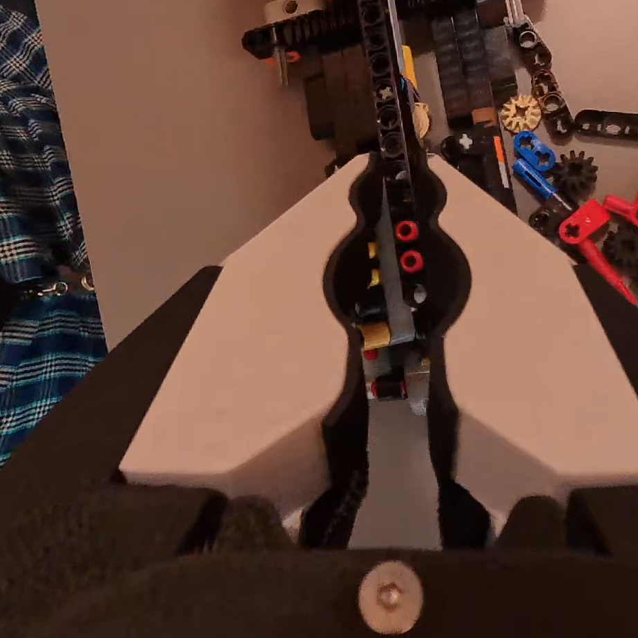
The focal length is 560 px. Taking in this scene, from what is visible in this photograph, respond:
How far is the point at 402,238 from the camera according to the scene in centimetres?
13.9

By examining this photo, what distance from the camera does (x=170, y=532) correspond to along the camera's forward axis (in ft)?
0.216

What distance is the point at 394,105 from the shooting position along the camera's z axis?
13.9 cm

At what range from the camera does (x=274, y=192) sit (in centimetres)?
20.8

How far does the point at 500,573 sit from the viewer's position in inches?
2.15

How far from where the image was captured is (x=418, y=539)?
7.59 inches

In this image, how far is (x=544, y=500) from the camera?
0.062m

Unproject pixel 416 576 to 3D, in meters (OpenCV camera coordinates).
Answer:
(0.010, 0.023, 0.056)

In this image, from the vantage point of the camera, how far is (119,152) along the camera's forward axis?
0.781 ft

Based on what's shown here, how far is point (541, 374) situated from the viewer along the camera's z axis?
0.074 m
